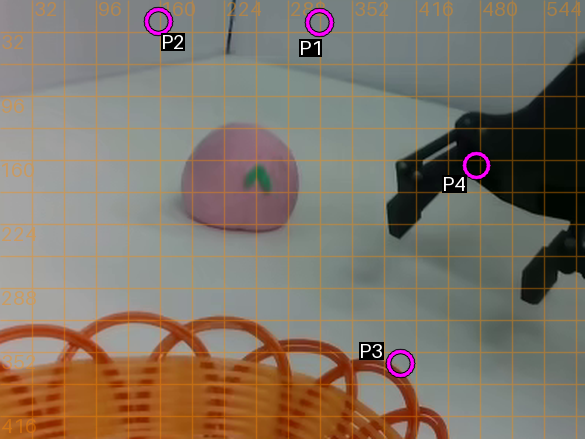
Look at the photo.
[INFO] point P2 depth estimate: 78.6 cm
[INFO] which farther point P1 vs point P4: point P1
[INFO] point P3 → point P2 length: 49.9 cm
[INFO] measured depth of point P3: 37.6 cm
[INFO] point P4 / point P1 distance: 47.4 cm
